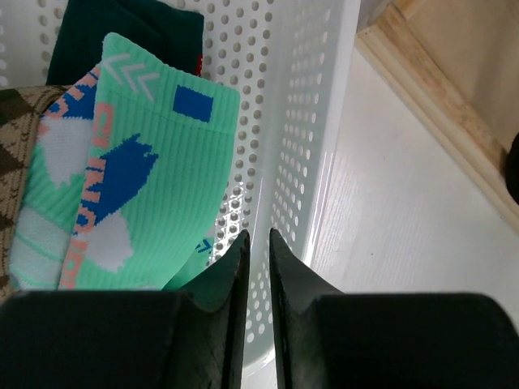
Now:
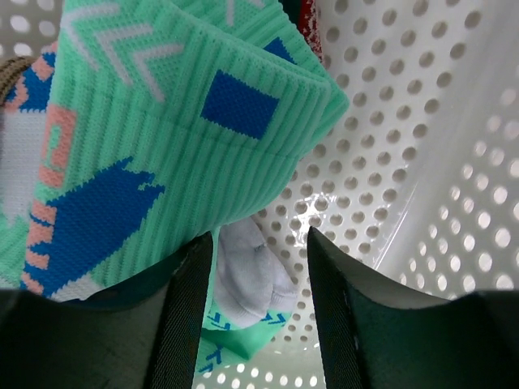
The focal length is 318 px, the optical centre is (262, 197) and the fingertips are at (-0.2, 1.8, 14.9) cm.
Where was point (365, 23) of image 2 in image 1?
[224, 52]
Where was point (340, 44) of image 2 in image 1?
[213, 65]
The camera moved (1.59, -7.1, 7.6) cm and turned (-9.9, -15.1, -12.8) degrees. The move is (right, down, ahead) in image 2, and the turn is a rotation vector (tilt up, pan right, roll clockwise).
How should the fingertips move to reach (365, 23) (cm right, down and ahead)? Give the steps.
Same point in image 1: (224, 52)
Lens distortion: small
Without the rotation = (224, 52) rotated by (9.9, 15.1, 12.8) degrees = (352, -20)
Shift in y = -20 - 23 = -43 px
Pixels from centre = -20 - 197 = -217 px
Depth = (focal length * move down - pixels from centre * move ahead) / shift = (318 * (-7.1) - (-217) * 7.6) / (-43) = (-2257.8 - (-1649.2)) / (-43) = -608.6 / (-43) = 14.2 cm
Right of the camera = (x - centre x) * depth / focal length = (365 - 262) * 14.2 / 318 = 4.6 cm
Down from the camera = (y - centre y) * depth / focal length = (23 - 197) * 14.2 / 318 = -7.8 cm
Offset = (right, down, depth) - fingertips = (4.6, -7.8, 14.2) - (-0.2, 1.8, 14.9) = (4.8, -9.6, -0.7) cm
If I closed now, would that point be between the fingertips? no
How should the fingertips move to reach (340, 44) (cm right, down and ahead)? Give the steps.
Same point in image 1: (213, 65)
Lens distortion: small
Without the rotation = (213, 65) rotated by (9.9, 15.1, 12.8) degrees = (337, -5)
Shift in y = -5 - 44 = -49 px
Pixels from centre = -5 - 197 = -202 px
Depth = (focal length * move down - pixels from centre * move ahead) / shift = (318 * (-7.1) - (-202) * 7.6) / (-49) = (-2257.8 - (-1535.2)) / (-49) = -722.6 / (-49) = 14.7 cm
Right of the camera = (x - centre x) * depth / focal length = (340 - 262) * 14.7 / 318 = 3.6 cm
Down from the camera = (y - centre y) * depth / focal length = (44 - 197) * 14.7 / 318 = -7.1 cm
Offset = (right, down, depth) - fingertips = (3.6, -7.1, 14.7) - (-0.2, 1.8, 14.9) = (3.8, -8.9, -0.2) cm
If I closed now, would that point be between the fingertips? no
